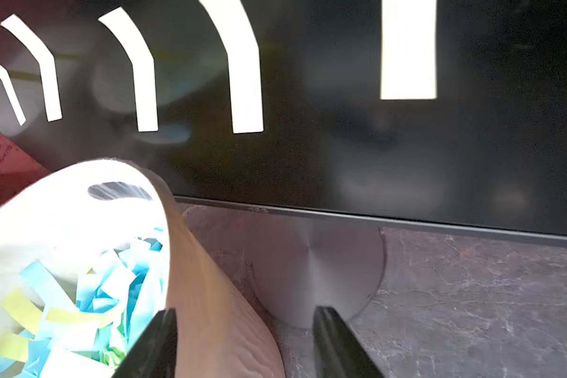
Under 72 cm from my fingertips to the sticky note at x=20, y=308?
Yep
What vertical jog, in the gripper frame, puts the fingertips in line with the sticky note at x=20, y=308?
Down by 20.1 cm
